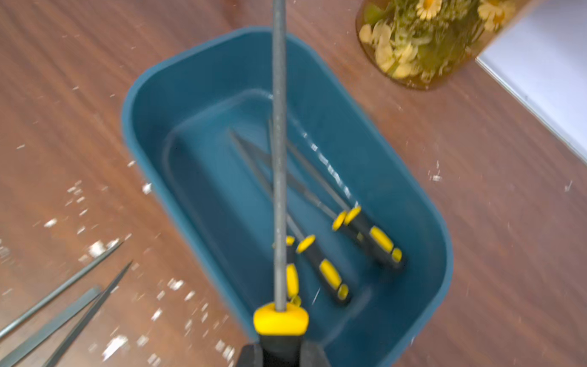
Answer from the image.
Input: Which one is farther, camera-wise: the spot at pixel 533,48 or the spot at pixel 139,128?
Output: spot at pixel 533,48
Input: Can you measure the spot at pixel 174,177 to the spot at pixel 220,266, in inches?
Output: 3.4
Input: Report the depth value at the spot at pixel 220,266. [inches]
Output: 9.1
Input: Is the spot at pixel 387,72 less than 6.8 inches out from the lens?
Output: no
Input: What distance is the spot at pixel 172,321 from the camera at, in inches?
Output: 8.2
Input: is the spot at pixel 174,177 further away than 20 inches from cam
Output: no
